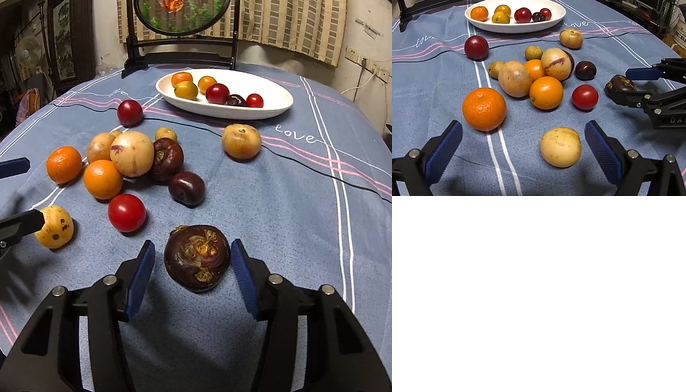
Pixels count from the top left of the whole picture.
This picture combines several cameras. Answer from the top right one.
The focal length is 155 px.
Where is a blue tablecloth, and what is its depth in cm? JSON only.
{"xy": [397, 93], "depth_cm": 18.0}
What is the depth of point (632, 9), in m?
0.872
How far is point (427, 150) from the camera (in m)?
0.067
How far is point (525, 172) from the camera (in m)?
0.121
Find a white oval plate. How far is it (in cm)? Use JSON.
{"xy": [558, 19], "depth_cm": 30.5}
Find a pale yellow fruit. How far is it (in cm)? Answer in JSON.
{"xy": [560, 147], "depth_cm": 11.1}
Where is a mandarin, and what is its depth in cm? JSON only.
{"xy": [483, 108], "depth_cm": 13.7}
